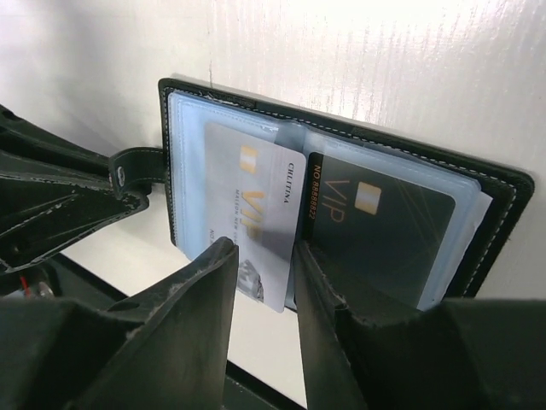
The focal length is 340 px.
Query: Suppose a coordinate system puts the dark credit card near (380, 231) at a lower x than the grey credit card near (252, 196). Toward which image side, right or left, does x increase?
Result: left
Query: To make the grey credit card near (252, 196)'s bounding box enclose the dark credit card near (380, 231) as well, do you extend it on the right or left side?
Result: right
